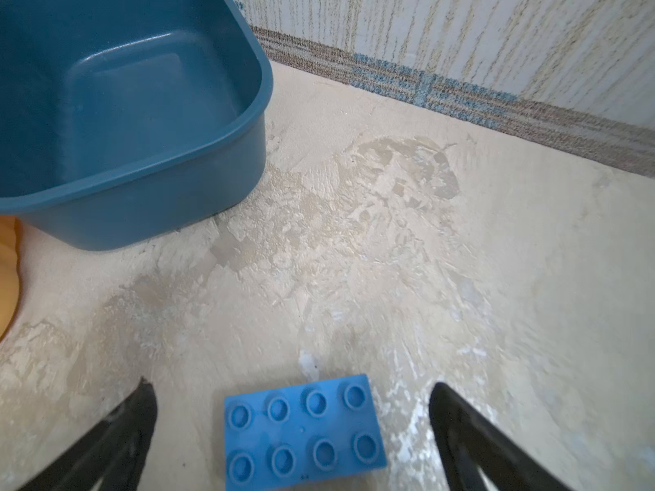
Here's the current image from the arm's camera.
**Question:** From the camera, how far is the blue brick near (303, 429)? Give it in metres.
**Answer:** Roughly 0.108 m

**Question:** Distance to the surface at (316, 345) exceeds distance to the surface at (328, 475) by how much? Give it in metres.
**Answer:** Roughly 0.045 m

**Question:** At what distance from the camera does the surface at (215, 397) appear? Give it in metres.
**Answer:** Roughly 0.132 m

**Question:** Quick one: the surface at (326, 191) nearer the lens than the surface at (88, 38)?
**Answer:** Yes

